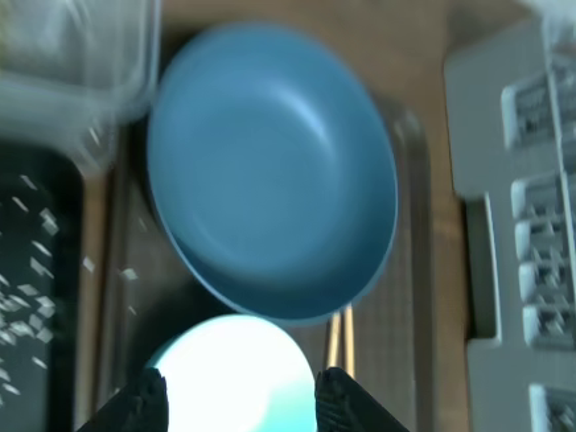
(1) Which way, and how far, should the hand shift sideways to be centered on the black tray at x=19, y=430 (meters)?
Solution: Close to 0.120 m to the left.
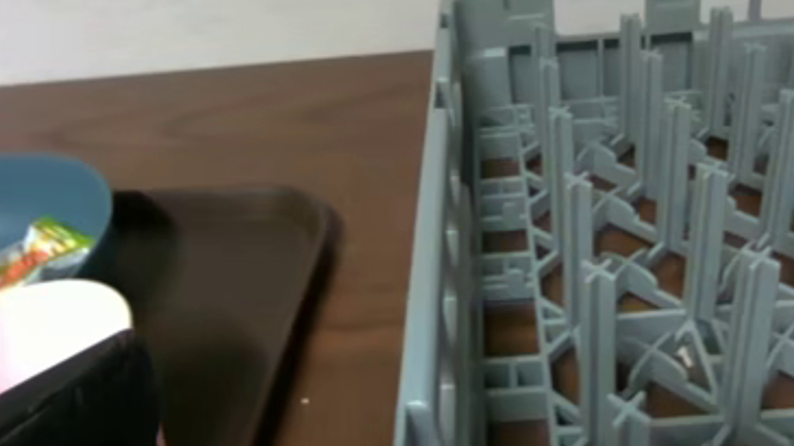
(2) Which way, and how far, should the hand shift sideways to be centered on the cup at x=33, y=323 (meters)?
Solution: Close to 0.164 m to the left.
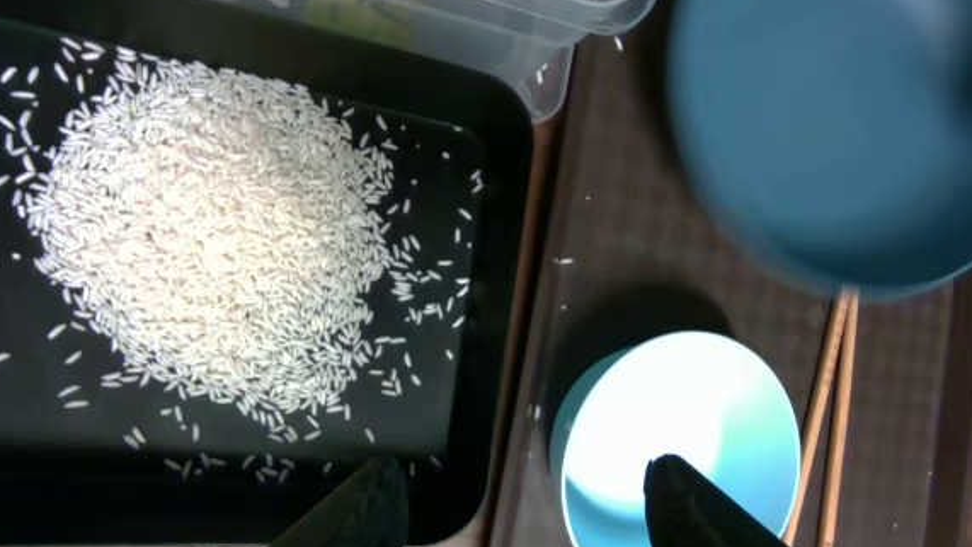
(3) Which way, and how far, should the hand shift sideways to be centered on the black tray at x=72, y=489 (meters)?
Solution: Close to 0.170 m to the left.
